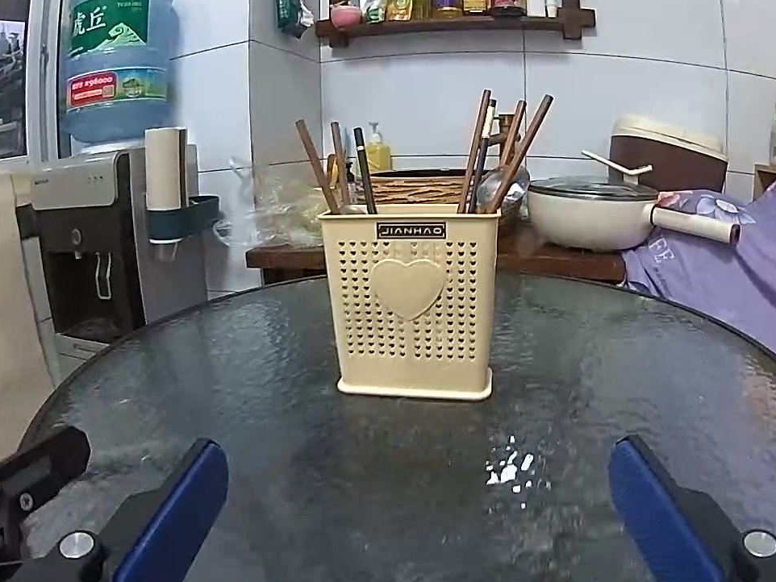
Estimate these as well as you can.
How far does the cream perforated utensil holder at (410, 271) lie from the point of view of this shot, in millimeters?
385 millimeters
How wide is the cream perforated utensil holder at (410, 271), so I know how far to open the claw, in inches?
5.2 inches
